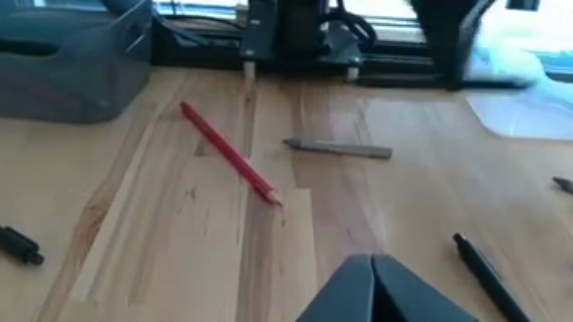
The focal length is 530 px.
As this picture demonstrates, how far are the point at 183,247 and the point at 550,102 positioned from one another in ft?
1.110

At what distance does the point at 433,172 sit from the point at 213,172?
17.2cm

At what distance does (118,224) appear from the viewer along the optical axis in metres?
0.338

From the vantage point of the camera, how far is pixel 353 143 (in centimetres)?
44.6

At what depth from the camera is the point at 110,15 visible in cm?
53.2

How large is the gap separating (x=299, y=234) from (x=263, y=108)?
0.604 feet

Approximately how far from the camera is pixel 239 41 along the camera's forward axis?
22.84 inches

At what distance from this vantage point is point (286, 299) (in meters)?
0.287

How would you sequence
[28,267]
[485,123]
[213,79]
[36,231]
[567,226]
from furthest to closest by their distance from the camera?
1. [213,79]
2. [485,123]
3. [567,226]
4. [36,231]
5. [28,267]

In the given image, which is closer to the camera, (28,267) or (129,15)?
(28,267)

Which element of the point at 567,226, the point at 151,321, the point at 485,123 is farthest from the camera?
the point at 485,123

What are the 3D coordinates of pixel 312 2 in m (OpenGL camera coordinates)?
(0.027, 0.158, -0.534)

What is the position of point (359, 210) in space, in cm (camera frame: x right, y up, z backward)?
(5.2, -3.4, -36.4)

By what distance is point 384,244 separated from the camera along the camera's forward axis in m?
0.332

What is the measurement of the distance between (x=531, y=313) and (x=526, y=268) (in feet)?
0.126

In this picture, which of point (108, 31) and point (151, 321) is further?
point (108, 31)

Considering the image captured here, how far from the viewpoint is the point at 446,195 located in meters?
0.384

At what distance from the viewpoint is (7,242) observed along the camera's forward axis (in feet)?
1.011

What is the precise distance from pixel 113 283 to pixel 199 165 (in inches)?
5.14

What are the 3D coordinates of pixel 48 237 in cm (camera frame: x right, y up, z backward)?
(-14.2, -4.6, -32.4)

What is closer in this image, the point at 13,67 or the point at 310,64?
the point at 13,67

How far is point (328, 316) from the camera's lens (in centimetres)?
7.5

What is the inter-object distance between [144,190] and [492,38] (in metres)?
0.331
